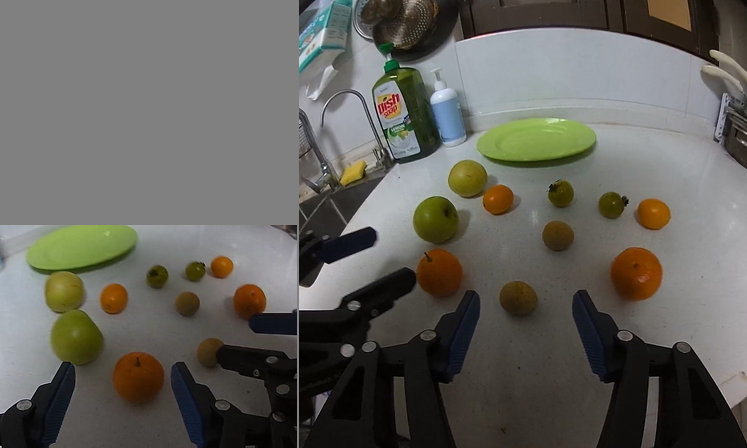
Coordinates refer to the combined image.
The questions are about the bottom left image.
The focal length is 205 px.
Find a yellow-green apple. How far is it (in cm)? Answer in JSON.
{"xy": [64, 290], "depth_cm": 22.3}
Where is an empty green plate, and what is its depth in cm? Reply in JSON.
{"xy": [82, 245], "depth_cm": 39.2}
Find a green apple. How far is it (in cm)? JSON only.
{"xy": [76, 337], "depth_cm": 16.4}
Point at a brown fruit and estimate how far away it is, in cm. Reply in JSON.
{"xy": [209, 351], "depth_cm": 16.6}
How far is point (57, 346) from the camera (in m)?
0.165
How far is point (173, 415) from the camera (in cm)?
14.6
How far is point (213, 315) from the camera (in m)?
0.227
